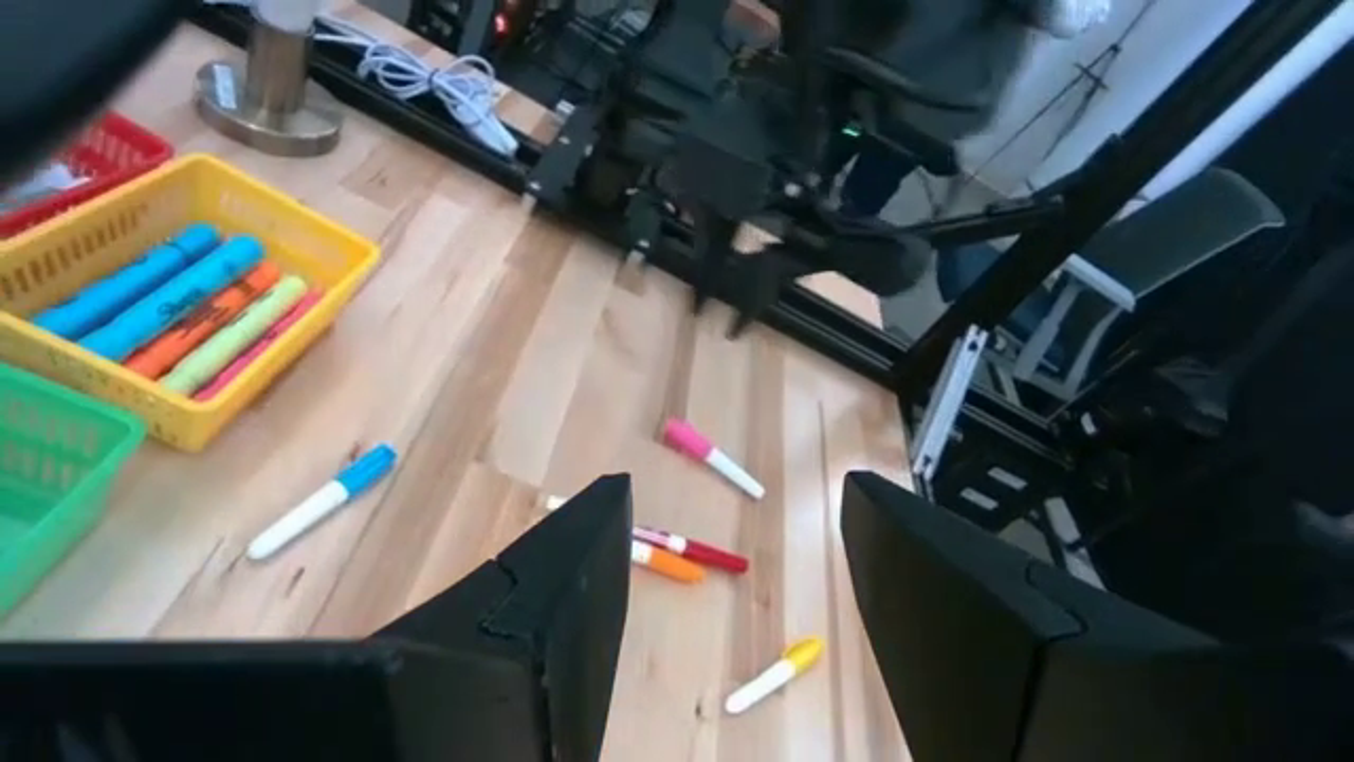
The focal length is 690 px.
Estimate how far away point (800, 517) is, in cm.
51.5
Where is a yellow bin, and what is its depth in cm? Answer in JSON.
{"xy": [72, 250], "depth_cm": 32.3}
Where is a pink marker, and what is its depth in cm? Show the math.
Pixel: (684, 437)
Edge pixels: (665, 424), (757, 498)
Size in the image = √((757 - 665)² + (498 - 424)²) = 118 px
Real size ≈ 8.6 cm
Distance = focal length · real size / size in the image = 690 · 8.6 / 118 = 50.3 cm
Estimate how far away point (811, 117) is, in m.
0.316
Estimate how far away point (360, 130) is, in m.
0.562
